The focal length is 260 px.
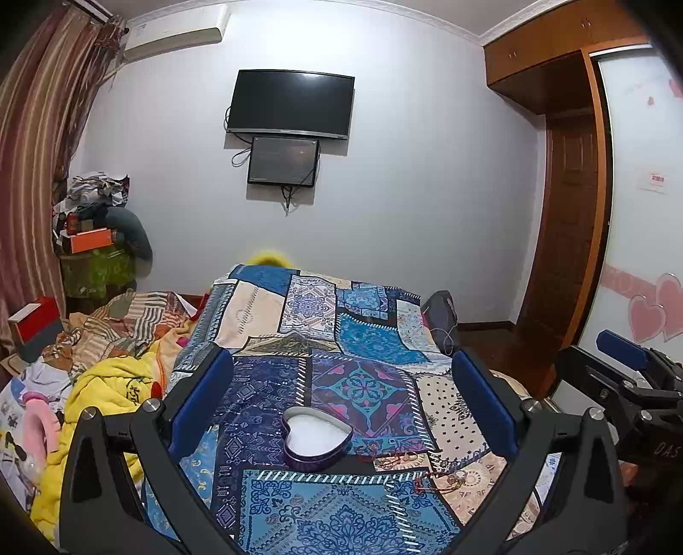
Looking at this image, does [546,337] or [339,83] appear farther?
[546,337]

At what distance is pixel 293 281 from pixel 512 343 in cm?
195.9

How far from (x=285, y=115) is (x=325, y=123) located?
0.819 feet

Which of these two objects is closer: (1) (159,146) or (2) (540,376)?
(1) (159,146)

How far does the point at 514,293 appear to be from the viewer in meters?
2.043

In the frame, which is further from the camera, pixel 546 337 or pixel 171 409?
pixel 546 337

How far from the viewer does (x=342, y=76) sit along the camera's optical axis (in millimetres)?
1296

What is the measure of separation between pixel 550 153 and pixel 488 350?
1.802 meters

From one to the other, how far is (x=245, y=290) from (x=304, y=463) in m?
0.633

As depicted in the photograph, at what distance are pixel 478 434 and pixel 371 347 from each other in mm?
462

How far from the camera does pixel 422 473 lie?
28.0cm

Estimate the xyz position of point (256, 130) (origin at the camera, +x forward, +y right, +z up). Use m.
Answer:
(1.325, -0.513, 0.858)

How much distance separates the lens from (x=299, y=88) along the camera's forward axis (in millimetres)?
1285

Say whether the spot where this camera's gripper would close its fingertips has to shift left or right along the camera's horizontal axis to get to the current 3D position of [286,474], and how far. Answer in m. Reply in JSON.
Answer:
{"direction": "left", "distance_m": 0.070}

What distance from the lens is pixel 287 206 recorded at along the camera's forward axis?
155.8 centimetres

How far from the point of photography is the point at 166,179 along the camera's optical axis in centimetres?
136.1

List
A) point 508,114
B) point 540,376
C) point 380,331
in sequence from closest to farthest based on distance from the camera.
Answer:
point 380,331 → point 540,376 → point 508,114

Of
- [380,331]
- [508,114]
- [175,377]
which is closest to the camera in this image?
[175,377]

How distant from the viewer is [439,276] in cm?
185.5

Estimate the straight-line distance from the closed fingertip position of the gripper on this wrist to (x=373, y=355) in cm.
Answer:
59.8

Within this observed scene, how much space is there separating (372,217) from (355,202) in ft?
0.478

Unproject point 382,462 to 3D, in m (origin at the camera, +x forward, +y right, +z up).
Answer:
(0.299, 0.056, -0.264)

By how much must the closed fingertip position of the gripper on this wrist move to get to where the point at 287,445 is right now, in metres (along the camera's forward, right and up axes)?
(0.149, -0.071, -0.183)

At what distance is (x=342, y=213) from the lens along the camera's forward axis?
1.621 metres

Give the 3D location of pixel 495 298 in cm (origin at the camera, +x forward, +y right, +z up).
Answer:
(201.6, 133.3, -20.4)

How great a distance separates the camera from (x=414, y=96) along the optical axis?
57.05 inches

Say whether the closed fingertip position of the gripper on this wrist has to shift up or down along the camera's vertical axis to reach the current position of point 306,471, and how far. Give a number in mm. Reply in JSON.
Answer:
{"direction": "down", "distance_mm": 215}
